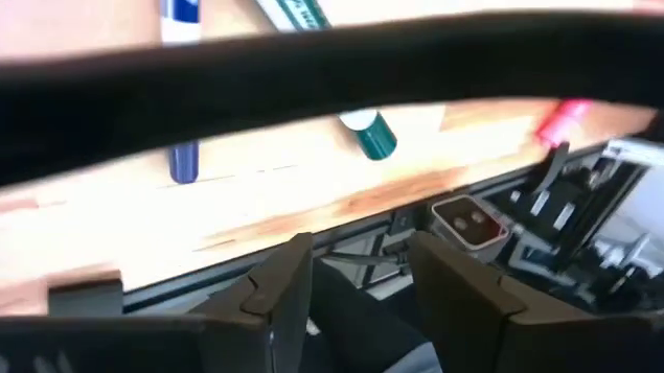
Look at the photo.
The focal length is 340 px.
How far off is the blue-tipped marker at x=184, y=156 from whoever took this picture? 0.124 m
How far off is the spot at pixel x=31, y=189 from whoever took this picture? 0.111 m
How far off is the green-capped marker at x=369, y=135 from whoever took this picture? 0.160 m
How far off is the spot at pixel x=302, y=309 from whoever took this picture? 0.086 m
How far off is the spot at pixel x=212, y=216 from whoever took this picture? 0.156 m
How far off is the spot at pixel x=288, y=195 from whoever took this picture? 0.174 m
